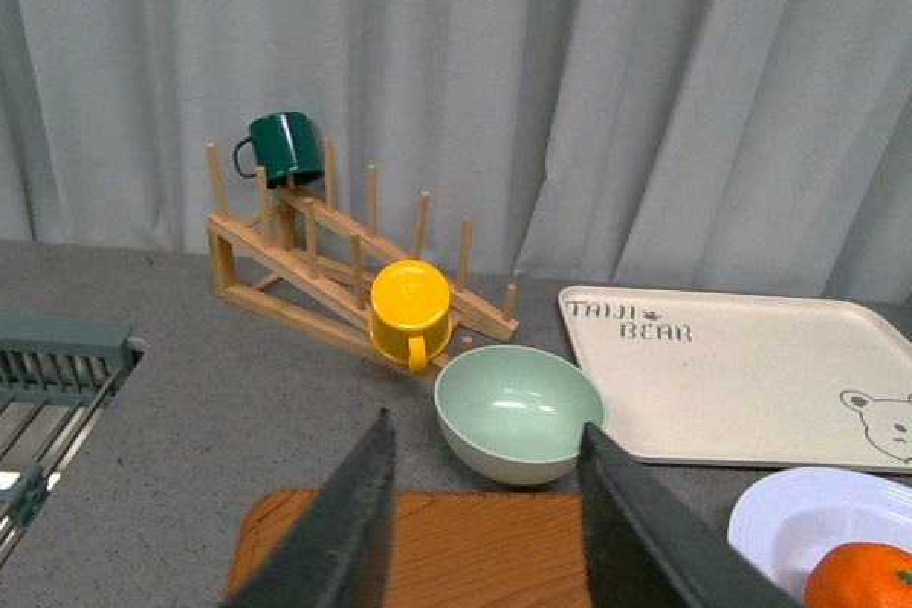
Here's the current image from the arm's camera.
distance from fingertips to the orange: 38 centimeters
distance from fingertips to the cutting board seen at 489,605: 33 centimeters
